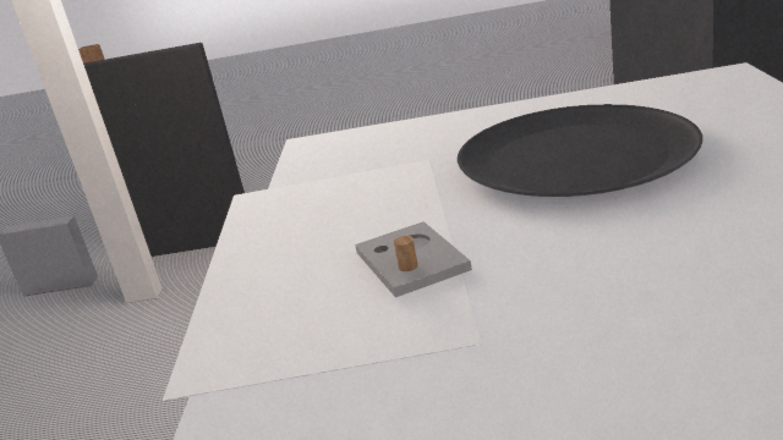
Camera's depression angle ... 25 degrees
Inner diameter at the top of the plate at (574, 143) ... 27.0 cm
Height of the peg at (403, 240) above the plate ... 2.8 cm
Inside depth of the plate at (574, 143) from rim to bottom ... 1.5 cm
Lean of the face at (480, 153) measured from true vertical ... 70 degrees
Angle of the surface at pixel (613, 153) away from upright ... 90 degrees
